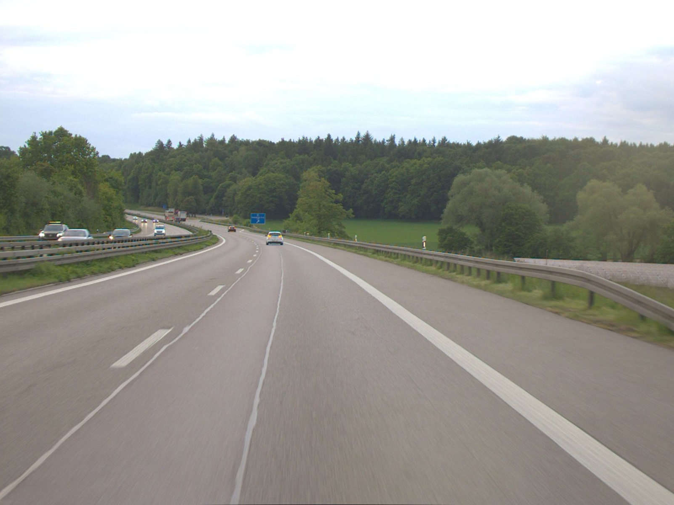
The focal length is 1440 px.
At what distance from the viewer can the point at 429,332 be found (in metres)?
21.1

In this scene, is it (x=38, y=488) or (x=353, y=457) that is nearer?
(x=38, y=488)

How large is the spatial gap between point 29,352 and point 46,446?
7764 millimetres

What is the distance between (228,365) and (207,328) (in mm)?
5786

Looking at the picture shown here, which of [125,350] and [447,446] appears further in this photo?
[125,350]

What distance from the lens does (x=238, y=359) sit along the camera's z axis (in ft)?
54.6

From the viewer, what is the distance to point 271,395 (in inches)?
519

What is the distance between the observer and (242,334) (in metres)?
20.6

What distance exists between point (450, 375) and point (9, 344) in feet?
20.9

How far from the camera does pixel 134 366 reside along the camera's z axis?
15.8 m

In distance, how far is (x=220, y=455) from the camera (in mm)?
9738

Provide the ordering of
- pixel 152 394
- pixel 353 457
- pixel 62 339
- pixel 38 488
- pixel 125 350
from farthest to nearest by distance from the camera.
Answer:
1. pixel 62 339
2. pixel 125 350
3. pixel 152 394
4. pixel 353 457
5. pixel 38 488

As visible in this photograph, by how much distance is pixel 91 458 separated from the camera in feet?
31.1

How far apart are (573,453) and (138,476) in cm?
300

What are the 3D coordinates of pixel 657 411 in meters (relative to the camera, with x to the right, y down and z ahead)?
(2.69, 1.33, 12.19)

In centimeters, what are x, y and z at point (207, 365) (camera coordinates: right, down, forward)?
(-143, 124, 1592)

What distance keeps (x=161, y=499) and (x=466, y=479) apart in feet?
6.39

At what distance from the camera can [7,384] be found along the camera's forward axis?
45.9 ft

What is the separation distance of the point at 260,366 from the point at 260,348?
2266 mm

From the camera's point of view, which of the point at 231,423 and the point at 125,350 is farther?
the point at 125,350

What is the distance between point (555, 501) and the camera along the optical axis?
8.18 meters

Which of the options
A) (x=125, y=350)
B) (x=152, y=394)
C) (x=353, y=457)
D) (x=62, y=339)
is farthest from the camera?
(x=62, y=339)

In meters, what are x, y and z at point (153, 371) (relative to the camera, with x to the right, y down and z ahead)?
(-1.94, 1.25, 15.19)
